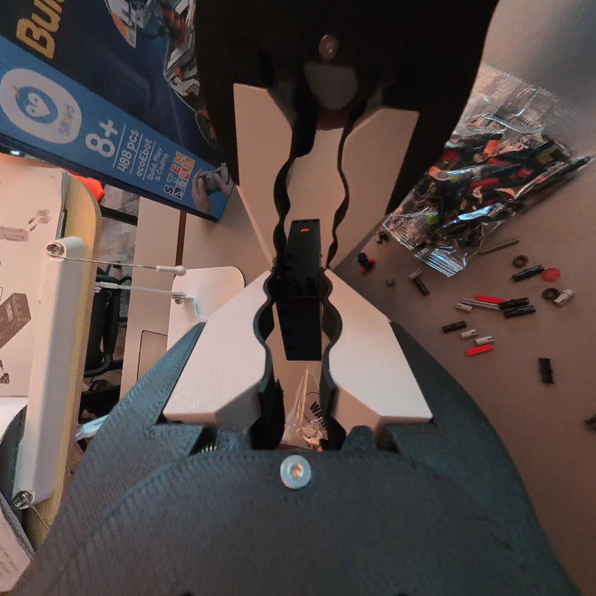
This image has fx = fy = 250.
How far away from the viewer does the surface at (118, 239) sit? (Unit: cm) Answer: Roughly 227.4cm
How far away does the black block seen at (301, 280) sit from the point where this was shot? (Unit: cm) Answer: Roughly 14.2cm
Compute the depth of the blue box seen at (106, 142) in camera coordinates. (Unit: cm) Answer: Roughly 22.8cm
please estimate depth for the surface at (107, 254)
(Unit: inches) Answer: Roughly 95.1in
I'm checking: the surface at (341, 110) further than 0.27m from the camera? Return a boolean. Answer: False
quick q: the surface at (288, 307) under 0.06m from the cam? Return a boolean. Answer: False
